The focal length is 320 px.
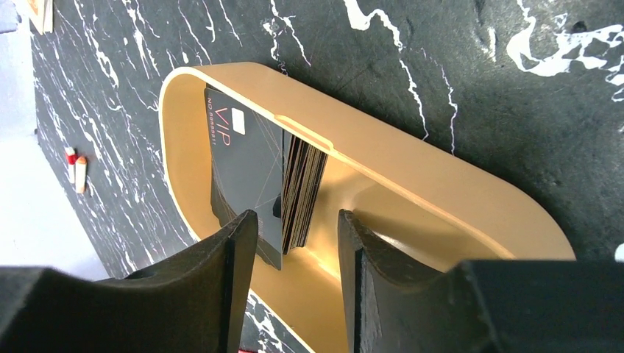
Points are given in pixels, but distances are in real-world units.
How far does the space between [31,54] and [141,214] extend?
1.164 ft

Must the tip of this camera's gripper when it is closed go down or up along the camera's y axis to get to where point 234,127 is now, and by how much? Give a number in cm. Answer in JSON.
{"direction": "up", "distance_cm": 4.2}

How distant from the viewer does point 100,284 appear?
42mm

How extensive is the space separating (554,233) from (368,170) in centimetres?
5.5

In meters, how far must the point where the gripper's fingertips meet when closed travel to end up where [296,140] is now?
0.039

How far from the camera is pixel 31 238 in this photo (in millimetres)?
687

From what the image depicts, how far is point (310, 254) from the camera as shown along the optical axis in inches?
7.21

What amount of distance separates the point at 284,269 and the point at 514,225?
0.122 metres

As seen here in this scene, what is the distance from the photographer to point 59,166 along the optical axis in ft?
2.141

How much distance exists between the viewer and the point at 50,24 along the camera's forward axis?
1.186 feet

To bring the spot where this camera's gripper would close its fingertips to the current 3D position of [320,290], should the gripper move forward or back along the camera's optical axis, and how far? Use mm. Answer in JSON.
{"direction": "forward", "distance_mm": 20}

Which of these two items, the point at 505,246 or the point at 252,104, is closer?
the point at 505,246

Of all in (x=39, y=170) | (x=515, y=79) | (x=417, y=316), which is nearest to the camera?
(x=417, y=316)

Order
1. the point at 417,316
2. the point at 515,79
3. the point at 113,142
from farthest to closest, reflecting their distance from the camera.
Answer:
the point at 113,142 → the point at 515,79 → the point at 417,316

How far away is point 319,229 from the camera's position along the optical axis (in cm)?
17.3

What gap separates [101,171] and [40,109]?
261 mm

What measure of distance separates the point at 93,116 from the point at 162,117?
29.5 cm

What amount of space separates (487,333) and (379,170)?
6.1 cm

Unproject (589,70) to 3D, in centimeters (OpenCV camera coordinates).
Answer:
(7.4, -2.9, 8.4)

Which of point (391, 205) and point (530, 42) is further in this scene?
point (391, 205)

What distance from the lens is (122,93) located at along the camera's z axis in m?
0.300

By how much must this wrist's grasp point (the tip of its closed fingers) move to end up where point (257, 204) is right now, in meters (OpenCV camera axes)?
(-0.020, -0.006, 0.010)

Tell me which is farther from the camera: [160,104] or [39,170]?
[39,170]

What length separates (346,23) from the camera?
126 millimetres

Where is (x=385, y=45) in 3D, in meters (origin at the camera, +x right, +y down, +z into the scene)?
(0.027, -0.050, 0.119)

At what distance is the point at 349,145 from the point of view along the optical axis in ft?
0.324

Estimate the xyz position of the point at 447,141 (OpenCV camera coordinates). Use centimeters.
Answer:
(4.9, -1.4, 11.6)
